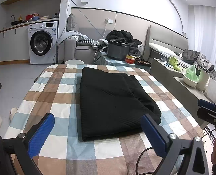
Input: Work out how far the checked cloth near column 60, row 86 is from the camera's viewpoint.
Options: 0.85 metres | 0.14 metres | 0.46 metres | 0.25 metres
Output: 0.46 metres
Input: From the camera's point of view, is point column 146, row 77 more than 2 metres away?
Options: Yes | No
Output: No
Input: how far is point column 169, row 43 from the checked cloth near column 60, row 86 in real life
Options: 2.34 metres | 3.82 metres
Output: 3.82 metres
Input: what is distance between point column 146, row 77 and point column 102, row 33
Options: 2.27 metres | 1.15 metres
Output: 2.27 metres
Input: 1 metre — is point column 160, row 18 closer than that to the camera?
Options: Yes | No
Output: No
